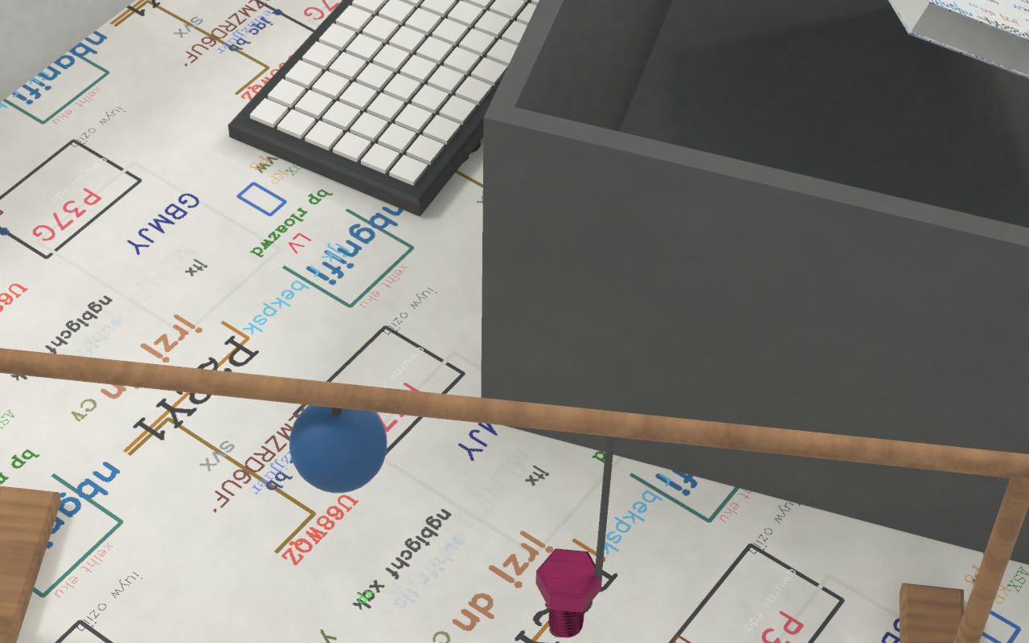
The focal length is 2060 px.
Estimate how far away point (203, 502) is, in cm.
104.6
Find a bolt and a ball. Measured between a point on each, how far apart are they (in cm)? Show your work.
Bolt: at (567, 589), depth ≈ 88.6 cm
Ball: at (338, 448), depth ≈ 82.0 cm
Gap across the image ≈ 11.4 cm
Depth gap = 88.6 - 82.0 = 6.6 cm
Straight-line distance = sqrt(gap across the image^2 + depth gap^2) = sqrt(11.4^2 + 6.6^2) = 13.2 cm
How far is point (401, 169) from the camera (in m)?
1.18
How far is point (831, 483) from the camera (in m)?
1.03
